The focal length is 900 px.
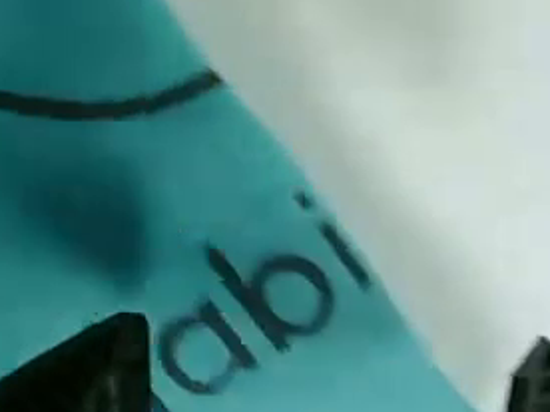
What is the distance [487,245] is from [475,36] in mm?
38

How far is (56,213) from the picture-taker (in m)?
0.144

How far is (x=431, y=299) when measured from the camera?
0.171m

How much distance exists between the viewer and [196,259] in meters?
0.156

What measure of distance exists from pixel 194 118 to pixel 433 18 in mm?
45

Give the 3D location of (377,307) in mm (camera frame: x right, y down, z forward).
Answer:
(19, 19, 166)

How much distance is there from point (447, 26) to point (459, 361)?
63mm

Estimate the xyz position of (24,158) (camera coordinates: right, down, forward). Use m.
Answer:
(-0.040, -0.008, 0.141)

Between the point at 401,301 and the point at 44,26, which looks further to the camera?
the point at 401,301

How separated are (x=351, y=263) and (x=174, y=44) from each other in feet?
0.166

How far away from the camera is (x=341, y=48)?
156 mm

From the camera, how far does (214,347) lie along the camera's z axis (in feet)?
0.529

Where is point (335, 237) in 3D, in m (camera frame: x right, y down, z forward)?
(0.011, 0.006, 0.162)

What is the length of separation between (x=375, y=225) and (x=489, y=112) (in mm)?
28

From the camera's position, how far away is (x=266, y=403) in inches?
6.47

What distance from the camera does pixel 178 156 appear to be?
0.492 feet

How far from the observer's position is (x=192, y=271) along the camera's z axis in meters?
0.157

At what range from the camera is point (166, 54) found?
0.146 metres
